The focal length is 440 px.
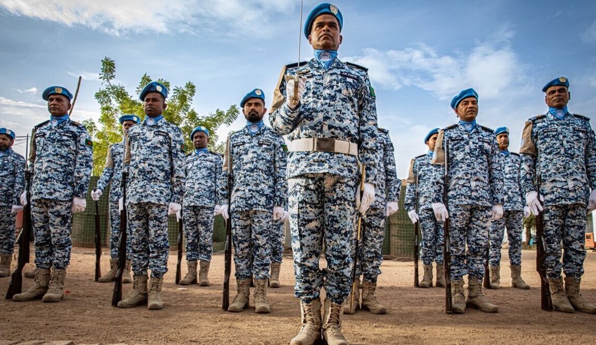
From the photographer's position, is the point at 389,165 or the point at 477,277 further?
the point at 389,165

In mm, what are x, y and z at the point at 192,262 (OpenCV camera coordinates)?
(-1843, 1565, 7589)

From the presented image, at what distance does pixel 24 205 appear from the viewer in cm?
558

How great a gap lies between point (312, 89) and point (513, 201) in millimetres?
5779

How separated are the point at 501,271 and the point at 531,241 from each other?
24856 mm

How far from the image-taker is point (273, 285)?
7471 millimetres

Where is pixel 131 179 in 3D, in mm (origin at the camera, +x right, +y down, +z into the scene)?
(-1946, 84, 5105)

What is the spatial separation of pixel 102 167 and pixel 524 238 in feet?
107

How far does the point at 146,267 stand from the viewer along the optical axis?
5143mm

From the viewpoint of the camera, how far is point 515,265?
7682 millimetres

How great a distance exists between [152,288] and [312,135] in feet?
9.43

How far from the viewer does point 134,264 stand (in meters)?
5.06

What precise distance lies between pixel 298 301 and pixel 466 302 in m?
2.12

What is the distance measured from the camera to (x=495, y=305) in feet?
17.3

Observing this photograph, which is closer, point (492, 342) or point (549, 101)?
point (492, 342)

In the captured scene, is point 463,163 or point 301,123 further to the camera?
point 463,163

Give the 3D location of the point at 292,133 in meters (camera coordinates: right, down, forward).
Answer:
(-0.04, -0.32, 3.60)

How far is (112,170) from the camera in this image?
25.4 feet

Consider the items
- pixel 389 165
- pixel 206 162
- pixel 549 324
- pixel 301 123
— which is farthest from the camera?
pixel 206 162

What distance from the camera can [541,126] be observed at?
5.55 metres

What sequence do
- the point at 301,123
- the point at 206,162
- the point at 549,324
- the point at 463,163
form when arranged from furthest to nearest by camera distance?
the point at 206,162 > the point at 463,163 > the point at 549,324 > the point at 301,123

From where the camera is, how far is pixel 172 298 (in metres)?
5.86

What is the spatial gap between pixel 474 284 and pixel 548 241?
1.05m
